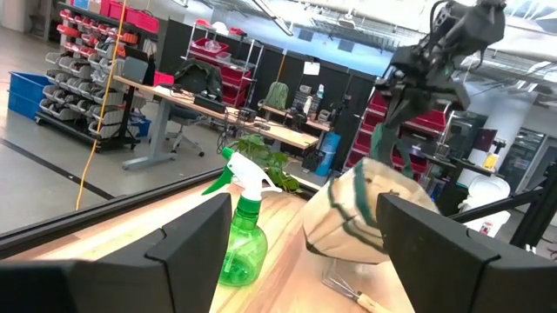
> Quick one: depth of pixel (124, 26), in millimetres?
2536 millimetres.
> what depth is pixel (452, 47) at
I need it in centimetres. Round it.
47 centimetres.
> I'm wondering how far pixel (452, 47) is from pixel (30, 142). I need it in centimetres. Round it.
331 centimetres.
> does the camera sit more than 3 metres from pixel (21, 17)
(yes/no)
Yes.
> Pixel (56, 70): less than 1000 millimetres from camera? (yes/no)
No.
